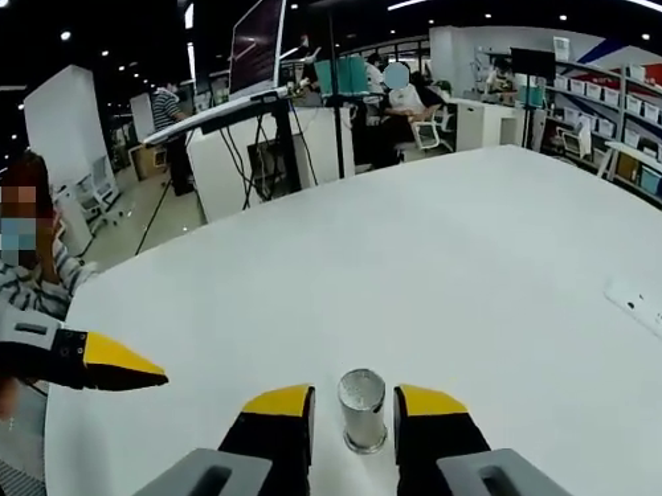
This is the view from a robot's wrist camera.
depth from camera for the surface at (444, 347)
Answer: 0.182 m
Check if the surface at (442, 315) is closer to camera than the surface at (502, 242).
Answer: Yes
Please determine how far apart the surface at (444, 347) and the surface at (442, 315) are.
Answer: 0.033 m
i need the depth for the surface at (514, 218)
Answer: 0.330 m
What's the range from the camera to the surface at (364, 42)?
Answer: 4.442 m
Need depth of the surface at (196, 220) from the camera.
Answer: 2.245 m
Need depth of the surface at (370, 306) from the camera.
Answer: 0.228 m
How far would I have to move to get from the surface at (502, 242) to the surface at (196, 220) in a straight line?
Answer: 2.405 m
